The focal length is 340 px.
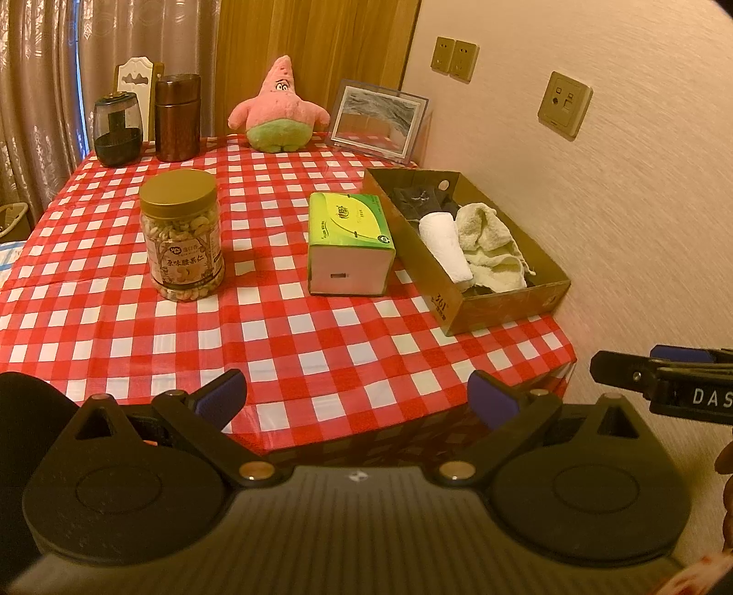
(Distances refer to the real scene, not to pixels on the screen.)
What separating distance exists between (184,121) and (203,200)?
0.455 metres

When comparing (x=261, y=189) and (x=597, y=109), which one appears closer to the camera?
(x=597, y=109)

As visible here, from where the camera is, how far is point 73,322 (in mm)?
321

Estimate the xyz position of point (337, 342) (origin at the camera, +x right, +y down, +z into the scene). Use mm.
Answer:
(-22, 59, 382)

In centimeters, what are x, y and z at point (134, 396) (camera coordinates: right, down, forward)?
(-22.8, 10.8, 28.2)

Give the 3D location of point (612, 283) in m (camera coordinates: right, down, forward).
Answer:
(0.343, -0.009, 0.367)

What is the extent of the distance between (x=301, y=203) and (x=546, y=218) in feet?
1.368

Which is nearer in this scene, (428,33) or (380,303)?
(380,303)

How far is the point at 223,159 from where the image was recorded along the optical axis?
0.686m

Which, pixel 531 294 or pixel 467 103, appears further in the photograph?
pixel 467 103

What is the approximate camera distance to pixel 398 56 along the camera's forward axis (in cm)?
77.9

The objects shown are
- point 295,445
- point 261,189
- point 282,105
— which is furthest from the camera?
point 282,105

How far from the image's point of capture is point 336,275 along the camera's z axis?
16.10 inches

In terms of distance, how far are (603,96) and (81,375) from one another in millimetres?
738

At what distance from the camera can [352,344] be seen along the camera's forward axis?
15.09 inches

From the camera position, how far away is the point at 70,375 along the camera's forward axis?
0.896 ft

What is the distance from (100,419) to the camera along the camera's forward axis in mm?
68

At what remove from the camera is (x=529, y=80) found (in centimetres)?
44.0

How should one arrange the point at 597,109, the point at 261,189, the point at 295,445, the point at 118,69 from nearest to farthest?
1. the point at 295,445
2. the point at 597,109
3. the point at 261,189
4. the point at 118,69

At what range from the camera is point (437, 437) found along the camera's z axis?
39.2 cm

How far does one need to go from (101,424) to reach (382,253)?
34.9 cm

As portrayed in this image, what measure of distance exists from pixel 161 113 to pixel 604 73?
824 mm

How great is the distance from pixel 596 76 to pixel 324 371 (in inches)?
21.05
